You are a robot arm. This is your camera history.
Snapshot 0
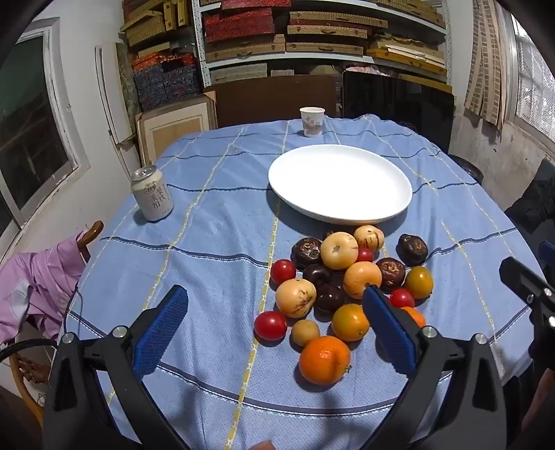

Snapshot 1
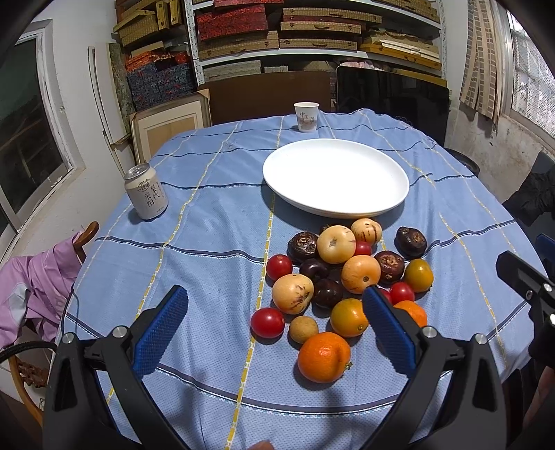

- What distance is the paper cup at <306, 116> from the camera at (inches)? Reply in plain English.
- Depth: 21.3 in.
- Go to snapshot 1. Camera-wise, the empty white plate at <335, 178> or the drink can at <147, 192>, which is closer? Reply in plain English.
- The drink can sits closer.
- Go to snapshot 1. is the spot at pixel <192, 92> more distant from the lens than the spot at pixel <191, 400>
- yes
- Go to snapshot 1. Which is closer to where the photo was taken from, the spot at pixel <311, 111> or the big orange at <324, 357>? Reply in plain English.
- the big orange at <324, 357>
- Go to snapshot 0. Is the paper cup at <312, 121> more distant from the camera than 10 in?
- yes
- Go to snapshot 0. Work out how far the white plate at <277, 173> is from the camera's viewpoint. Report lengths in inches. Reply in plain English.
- It's roughly 14.8 in from the lens.
